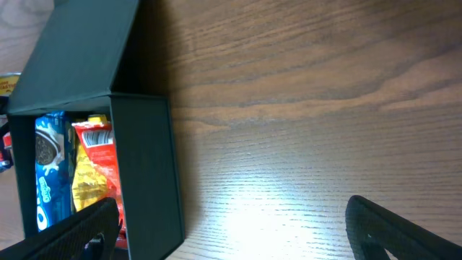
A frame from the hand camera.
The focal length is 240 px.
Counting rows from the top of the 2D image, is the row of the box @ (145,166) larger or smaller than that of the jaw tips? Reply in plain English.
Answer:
The row number is smaller for the box @ (145,166).
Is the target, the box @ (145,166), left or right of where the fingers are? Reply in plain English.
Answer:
The box @ (145,166) lies to the gripper's left.
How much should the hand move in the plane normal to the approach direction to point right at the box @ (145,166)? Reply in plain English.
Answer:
To line the gripper up with the box @ (145,166) in its own frame, it should move 8.6cm left and 6.3cm down.
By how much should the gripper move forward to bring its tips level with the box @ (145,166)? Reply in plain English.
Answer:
The approach-axis offset between the TCP and the box @ (145,166) is 12.9cm.
